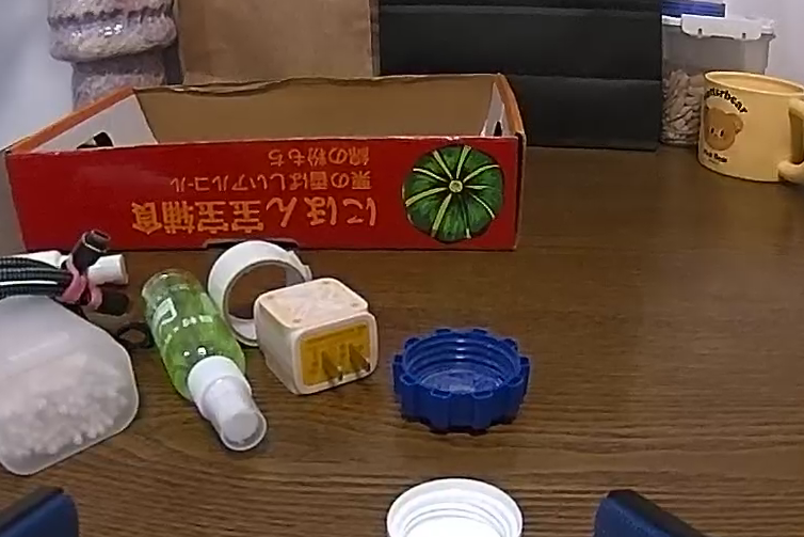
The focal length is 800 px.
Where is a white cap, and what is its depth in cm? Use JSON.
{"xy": [221, 392], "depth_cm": 29.8}
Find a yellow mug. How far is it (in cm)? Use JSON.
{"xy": [754, 112], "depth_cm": 56.6}
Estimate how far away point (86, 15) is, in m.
0.713
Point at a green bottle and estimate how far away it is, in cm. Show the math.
Pixel: (197, 344)
Edge pixels: (169, 378), (239, 343)
Apparent span = sqrt((239 - 169)^2 + (378 - 343)^2) = 78 px
Actual span ≈ 3.2 cm
Distance = focal length * actual span / apparent span = 800 * 3.2 / 78 = 32.8 cm
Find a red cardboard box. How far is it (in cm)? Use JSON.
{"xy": [387, 160], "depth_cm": 45.2}
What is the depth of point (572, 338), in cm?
37.0
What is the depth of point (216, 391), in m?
0.299
